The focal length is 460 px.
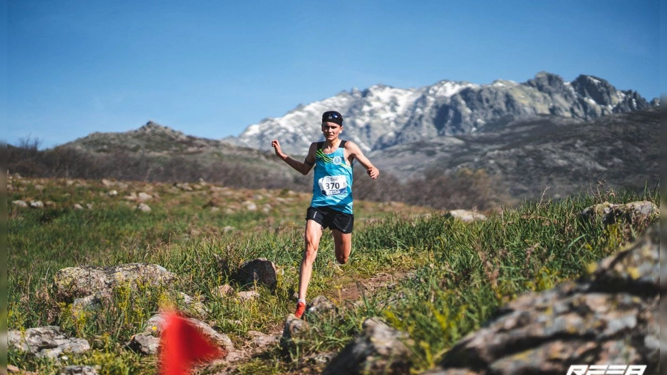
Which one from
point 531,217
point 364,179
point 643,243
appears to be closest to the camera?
point 643,243

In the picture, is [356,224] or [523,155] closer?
[356,224]

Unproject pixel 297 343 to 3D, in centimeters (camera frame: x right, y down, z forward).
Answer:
(-30, 128, 380)

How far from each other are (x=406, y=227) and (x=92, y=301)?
15.2ft

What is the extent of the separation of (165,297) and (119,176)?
3160cm

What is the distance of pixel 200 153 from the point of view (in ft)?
143

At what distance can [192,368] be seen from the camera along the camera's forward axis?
3.98m

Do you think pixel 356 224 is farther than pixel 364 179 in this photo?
No

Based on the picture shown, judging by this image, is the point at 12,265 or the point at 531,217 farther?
the point at 12,265

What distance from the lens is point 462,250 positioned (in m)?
4.86

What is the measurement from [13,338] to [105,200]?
50.7 ft

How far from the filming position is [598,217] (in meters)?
4.71

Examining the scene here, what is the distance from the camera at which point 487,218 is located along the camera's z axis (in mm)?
7484

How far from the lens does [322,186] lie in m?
5.23

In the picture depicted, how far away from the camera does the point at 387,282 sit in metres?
5.35

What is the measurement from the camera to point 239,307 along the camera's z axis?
197 inches

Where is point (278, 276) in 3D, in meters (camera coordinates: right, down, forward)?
(-0.69, 1.12, 5.82)

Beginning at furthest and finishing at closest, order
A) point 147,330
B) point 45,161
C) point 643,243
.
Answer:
point 45,161
point 147,330
point 643,243

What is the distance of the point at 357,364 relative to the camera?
9.78 feet

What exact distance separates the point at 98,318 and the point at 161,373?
108 cm

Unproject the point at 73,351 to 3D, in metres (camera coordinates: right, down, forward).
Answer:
(-2.29, 1.45, 4.05)

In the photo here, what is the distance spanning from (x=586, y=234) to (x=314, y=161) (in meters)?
3.00

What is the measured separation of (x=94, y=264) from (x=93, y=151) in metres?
35.1
